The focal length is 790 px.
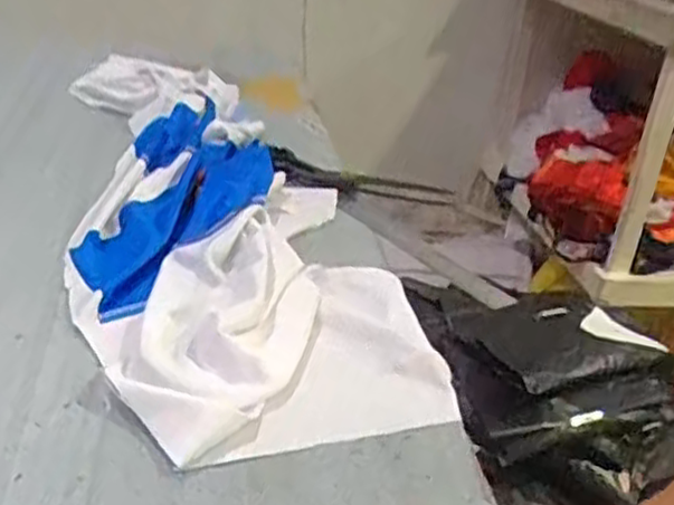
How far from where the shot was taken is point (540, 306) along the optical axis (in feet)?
3.679

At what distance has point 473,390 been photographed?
3.297ft

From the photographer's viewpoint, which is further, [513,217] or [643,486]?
[513,217]

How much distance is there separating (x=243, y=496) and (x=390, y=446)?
0.100 meters

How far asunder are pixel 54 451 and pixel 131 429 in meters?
0.044

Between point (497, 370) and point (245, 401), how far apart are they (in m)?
0.569

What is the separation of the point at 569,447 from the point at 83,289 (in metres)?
0.700

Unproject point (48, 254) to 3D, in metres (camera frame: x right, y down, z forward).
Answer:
(-0.235, 0.001, 0.645)

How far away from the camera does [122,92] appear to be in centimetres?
104.9

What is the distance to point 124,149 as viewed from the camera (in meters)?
0.859

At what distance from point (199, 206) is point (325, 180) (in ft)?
0.477

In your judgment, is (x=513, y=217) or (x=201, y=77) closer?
(x=201, y=77)

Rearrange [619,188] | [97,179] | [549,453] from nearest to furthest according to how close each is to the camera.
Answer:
1. [97,179]
2. [549,453]
3. [619,188]

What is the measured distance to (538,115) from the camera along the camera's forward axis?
2.084 meters

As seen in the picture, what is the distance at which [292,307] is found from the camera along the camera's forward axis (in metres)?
0.594

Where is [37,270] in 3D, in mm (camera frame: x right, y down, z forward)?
(-235, 14, 621)

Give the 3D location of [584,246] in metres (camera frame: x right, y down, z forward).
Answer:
(0.468, -0.012, 1.505)

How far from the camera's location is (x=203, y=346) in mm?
529

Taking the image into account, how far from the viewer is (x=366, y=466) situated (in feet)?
1.518

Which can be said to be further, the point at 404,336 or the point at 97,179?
the point at 97,179

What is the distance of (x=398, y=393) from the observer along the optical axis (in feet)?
1.789

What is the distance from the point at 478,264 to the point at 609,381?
0.941m

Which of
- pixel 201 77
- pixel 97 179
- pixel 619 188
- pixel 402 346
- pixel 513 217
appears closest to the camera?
pixel 402 346
